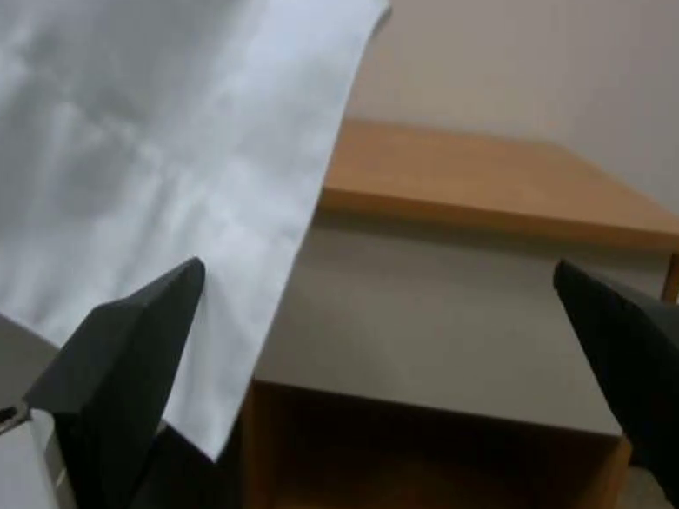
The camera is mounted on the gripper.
- front-most of the spot at (599, 318), the spot at (429, 464): the spot at (599, 318)
- depth reading for the spot at (193, 271): 11.2 cm
- Distance (the spot at (388, 340), the spot at (429, 464)): 34.9 cm
- camera-to-spot at (76, 170) distance: 11.1 cm
